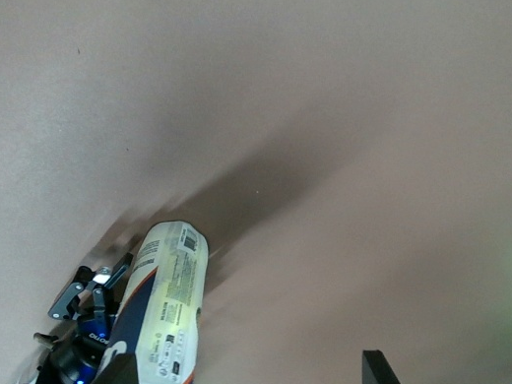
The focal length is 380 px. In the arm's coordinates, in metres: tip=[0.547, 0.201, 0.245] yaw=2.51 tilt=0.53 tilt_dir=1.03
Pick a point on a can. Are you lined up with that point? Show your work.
Can: pixel (154, 328)
Where the gripper would land: (248, 128)
Error right in the image ≈ -0.081 m
Error up in the image ≈ -0.105 m
Image right, in the arm's axes = (cos(yaw), sin(yaw)) = (cos(2.51), sin(2.51)) = (-0.807, 0.590)
Image up, in the arm's axes = (-sin(yaw), cos(yaw)) = (-0.590, -0.807)
Move = error right × image right + error up × image up = -0.081 × (-0.807, 0.590) + (-0.105) × (-0.590, -0.807) = (0.127, 0.037) m
New position = tip + move = (0.547, 0.201) + (0.127, 0.037) = (0.674, 0.238) m
Distance to move = √(0.127² + 0.037²) = 0.132 m
Lined up (within 0.02 m)? 0.132 ≥ 0.02, so no
